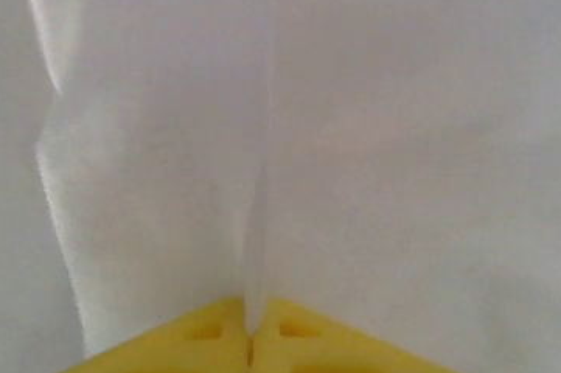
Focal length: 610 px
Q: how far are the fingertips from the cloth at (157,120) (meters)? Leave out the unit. 0.05
